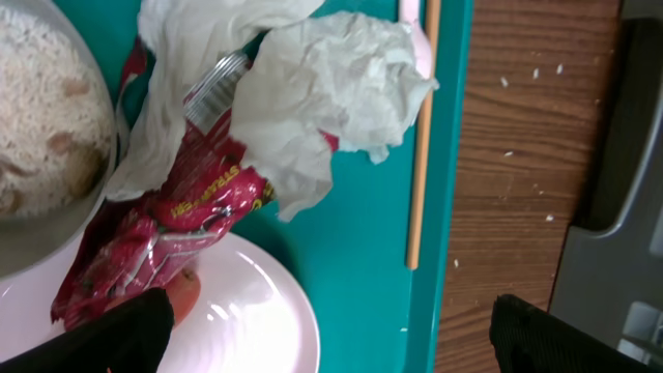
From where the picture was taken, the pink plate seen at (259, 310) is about 20.2 cm away.
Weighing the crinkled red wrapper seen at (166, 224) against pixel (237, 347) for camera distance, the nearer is the crinkled red wrapper seen at (166, 224).
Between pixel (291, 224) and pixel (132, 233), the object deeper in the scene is pixel (291, 224).
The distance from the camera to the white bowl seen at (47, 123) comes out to 14.3 cm.
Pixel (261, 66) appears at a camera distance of 12.4 cm.
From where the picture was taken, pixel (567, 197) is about 26.4 cm away.
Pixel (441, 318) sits 25.9 cm from the camera.
